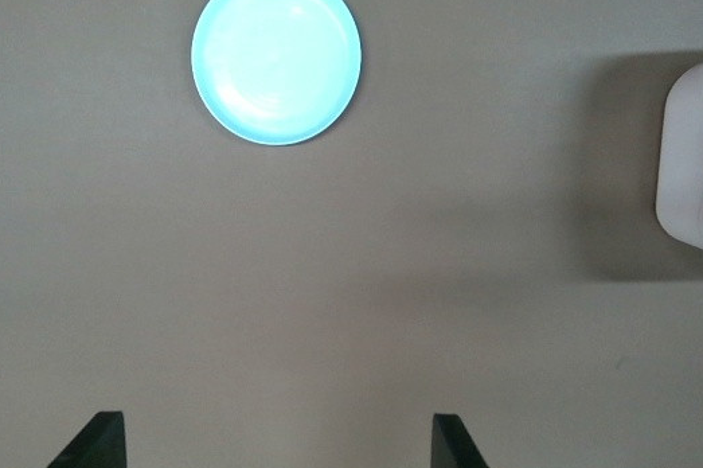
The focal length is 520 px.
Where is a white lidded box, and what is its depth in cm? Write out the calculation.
Pixel: (700, 147)
Edge pixels: (695, 66), (695, 246)
Size in the image = 246 - 66 = 180 px
True size: about 18.4 cm
Depth = focal length * true size / size in the image = 520 * 18.4 / 180 = 53.2 cm
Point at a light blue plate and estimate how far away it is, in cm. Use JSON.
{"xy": [274, 57], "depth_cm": 57.3}
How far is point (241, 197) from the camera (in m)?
0.612
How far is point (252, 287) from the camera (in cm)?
63.1
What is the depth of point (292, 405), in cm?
65.9
